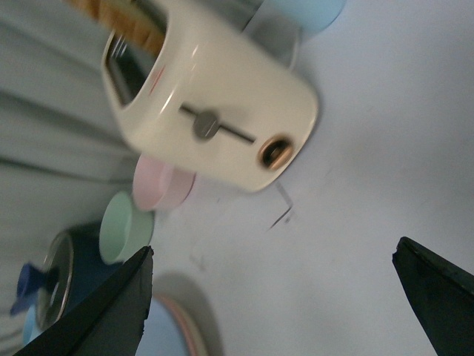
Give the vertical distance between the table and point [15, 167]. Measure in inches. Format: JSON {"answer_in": 7.7}
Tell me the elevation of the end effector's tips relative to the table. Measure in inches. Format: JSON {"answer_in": 6.7}
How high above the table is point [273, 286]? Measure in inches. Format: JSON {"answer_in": 0.0}
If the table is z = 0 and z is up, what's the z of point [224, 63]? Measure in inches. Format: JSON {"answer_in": 5.2}
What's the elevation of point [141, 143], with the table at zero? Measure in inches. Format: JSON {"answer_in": 5.9}
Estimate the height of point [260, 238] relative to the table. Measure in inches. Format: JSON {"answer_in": 0.0}
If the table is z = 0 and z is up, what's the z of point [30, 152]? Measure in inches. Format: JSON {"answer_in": 7.4}
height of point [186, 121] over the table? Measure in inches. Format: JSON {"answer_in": 5.4}
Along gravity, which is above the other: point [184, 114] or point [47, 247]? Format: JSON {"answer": "point [184, 114]"}
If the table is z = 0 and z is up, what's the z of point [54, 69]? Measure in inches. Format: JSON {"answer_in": 8.0}
